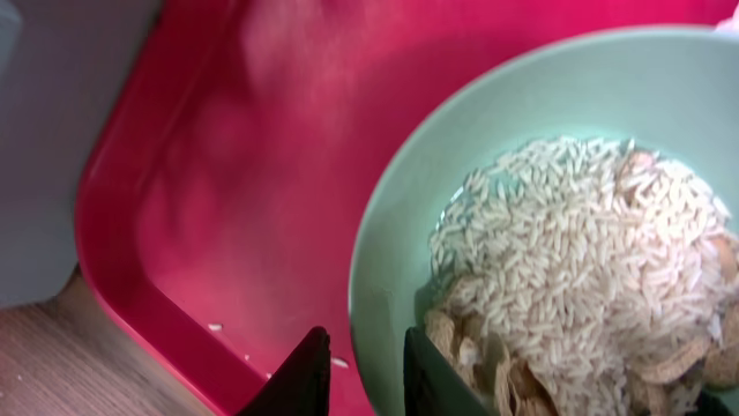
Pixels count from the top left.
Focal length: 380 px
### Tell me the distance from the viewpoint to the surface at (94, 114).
That's 0.140 m.

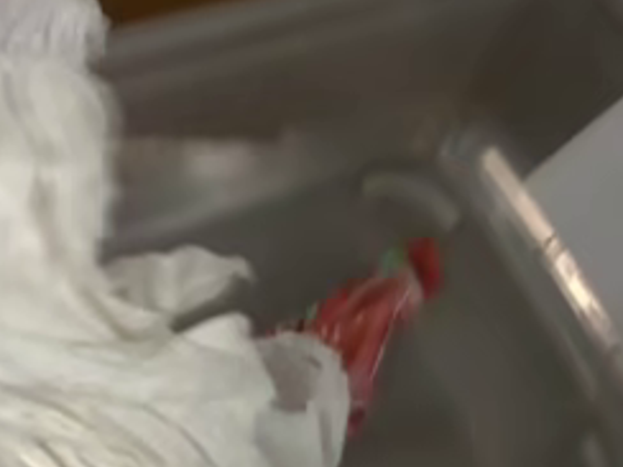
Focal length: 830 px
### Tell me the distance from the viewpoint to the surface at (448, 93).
That's 0.317 m.

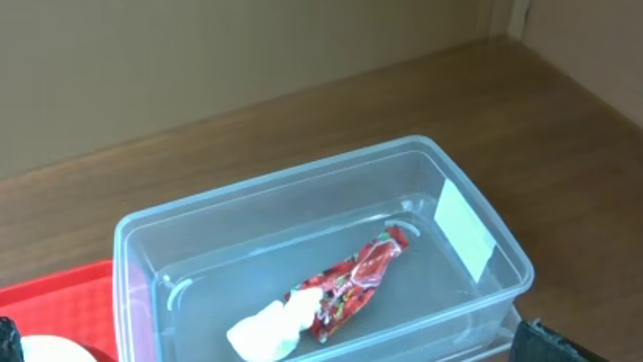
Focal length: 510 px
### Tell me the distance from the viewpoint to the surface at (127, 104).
That's 0.651 m.

